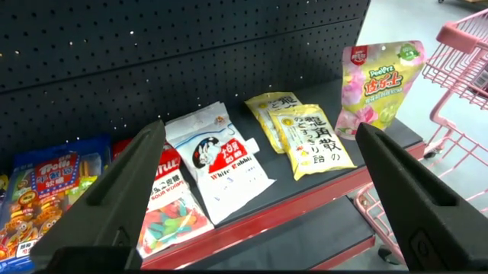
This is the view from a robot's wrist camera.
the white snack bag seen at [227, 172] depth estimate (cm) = 46.7
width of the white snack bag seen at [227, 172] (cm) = 12.1
